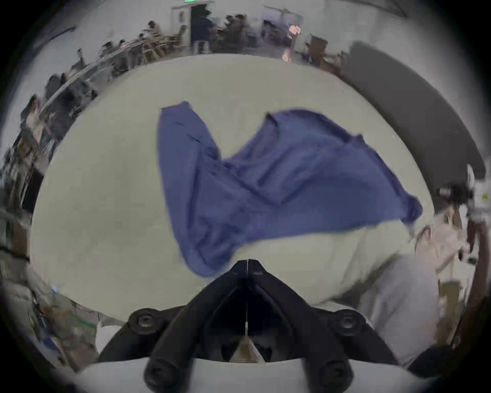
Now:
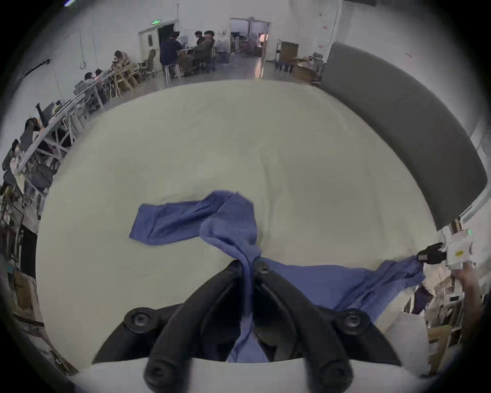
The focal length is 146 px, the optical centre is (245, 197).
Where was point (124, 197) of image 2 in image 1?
[162, 100]
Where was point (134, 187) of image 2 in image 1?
[172, 94]
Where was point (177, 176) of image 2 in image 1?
[209, 89]
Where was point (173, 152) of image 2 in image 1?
[207, 80]
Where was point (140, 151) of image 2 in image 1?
[179, 80]
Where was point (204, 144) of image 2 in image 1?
[233, 78]
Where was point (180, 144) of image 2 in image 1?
[213, 77]
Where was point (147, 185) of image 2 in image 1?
[184, 93]
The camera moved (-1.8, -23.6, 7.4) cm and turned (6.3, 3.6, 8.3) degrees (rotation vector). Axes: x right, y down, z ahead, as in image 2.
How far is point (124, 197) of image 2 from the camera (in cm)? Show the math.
Same point in image 1: (162, 100)
Lens distortion: too large to triangulate
Depth by eye ≈ 29.7 cm
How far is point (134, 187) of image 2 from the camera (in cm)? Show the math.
Same point in image 1: (172, 94)
Lens distortion: too large to triangulate
Depth by eye ≈ 31.5 cm
